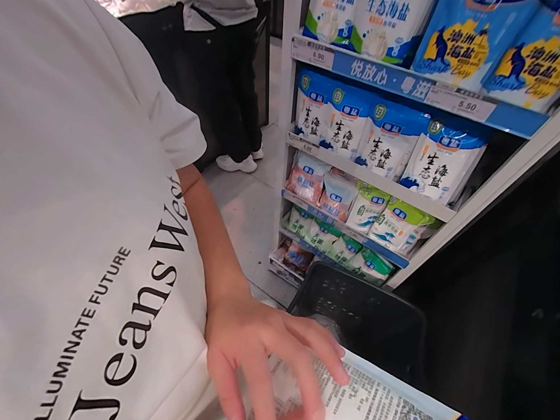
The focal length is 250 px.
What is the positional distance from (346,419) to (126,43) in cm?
34.2

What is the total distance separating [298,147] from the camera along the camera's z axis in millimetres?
711

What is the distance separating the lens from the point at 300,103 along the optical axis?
64.8cm

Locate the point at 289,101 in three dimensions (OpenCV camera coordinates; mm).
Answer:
(26, -282, 656)

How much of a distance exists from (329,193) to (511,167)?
43.8 centimetres

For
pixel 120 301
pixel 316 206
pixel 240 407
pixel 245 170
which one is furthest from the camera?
pixel 245 170

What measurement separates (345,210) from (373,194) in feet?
0.337

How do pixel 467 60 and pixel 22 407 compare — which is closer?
pixel 22 407

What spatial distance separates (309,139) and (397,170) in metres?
0.243

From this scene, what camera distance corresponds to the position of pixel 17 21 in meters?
0.141

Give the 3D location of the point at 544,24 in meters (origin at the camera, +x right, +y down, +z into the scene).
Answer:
(0.367, -0.257, 0.348)

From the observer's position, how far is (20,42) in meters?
0.140

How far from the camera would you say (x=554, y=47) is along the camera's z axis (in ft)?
1.159

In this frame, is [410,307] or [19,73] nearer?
[19,73]

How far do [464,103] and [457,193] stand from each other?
245 mm

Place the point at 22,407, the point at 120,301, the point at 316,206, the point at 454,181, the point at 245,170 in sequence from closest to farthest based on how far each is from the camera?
the point at 22,407 → the point at 120,301 → the point at 454,181 → the point at 316,206 → the point at 245,170

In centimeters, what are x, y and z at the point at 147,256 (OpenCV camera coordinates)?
(-9.4, 3.3, 17.8)

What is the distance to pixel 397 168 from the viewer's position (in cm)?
60.7

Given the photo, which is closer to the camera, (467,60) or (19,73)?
(19,73)

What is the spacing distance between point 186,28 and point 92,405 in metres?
1.348

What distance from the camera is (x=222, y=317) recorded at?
0.233 metres

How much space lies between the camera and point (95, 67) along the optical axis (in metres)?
0.173

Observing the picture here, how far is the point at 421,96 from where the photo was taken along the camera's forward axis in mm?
451
